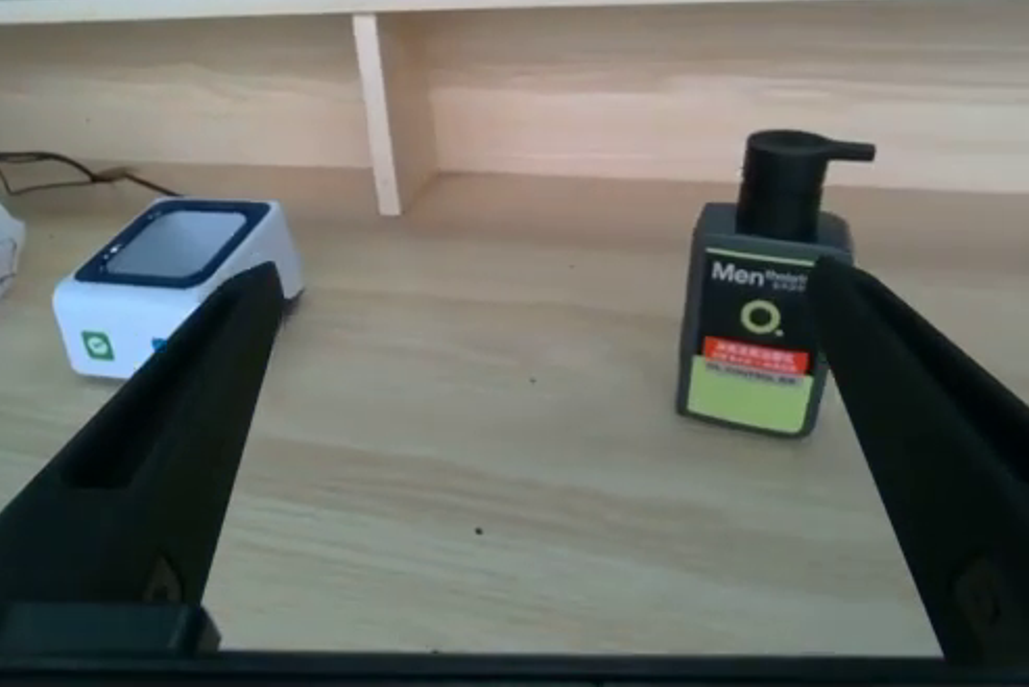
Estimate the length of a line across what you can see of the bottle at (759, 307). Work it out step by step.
True size ≈ 13.7 cm
Endpoints: (735, 427), (796, 133)
Size in the image = √((796 − 735)² + (427 − 133)²) = 300 px
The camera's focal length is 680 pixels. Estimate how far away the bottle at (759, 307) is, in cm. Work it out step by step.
Depth = focal length × true size / size in the image = 680 × 13.7 / 300 = 31.1 cm
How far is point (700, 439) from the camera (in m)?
0.323
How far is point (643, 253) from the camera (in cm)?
48.1
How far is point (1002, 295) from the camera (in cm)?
41.6
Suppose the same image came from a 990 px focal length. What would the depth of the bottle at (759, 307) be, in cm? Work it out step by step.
Depth = focal length × true size / size in the image = 990 × 13.7 / 300 = 45.2 cm
